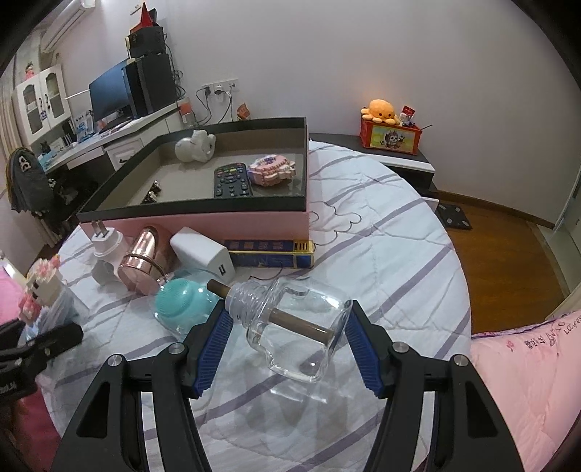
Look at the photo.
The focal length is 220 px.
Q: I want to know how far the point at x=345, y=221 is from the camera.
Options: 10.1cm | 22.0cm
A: 22.0cm
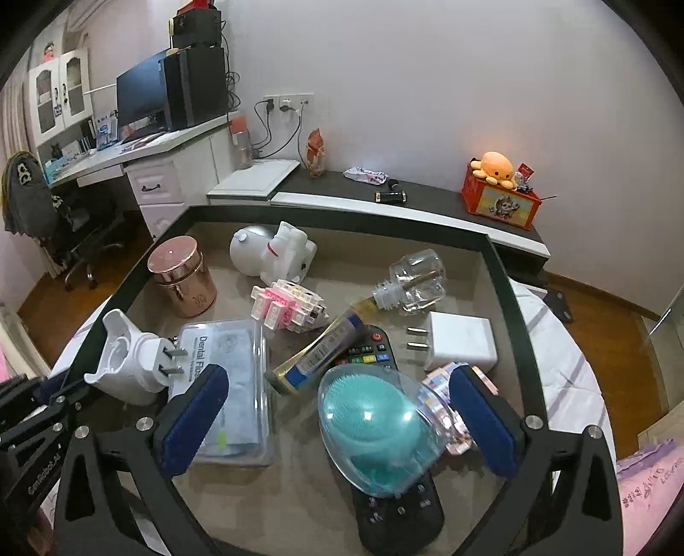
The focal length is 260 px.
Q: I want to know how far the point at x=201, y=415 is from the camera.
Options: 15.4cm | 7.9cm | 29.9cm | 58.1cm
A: 7.9cm
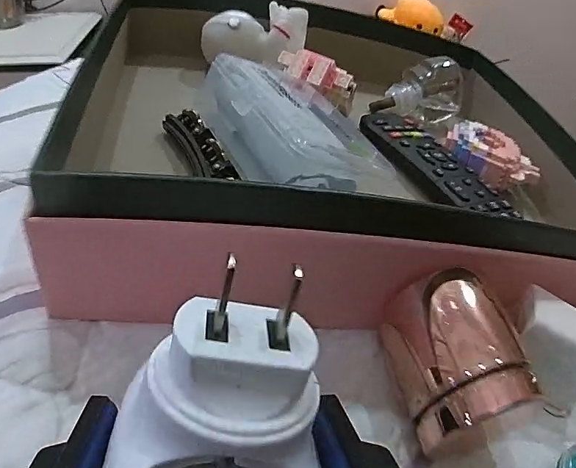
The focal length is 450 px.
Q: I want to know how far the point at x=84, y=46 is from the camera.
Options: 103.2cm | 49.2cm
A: 103.2cm
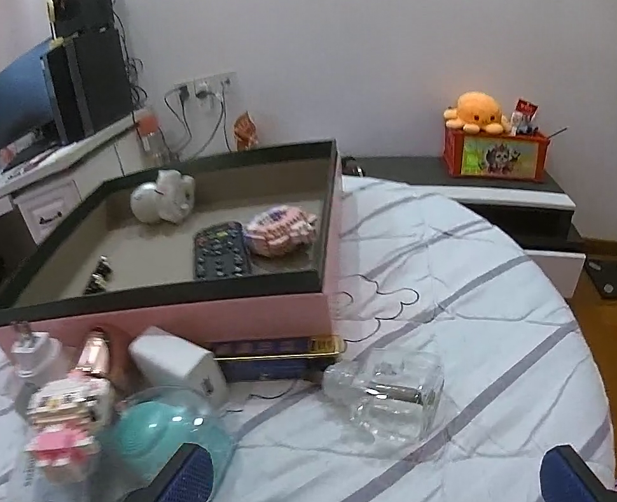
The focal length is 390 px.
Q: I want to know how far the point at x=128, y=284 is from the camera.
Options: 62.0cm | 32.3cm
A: 32.3cm
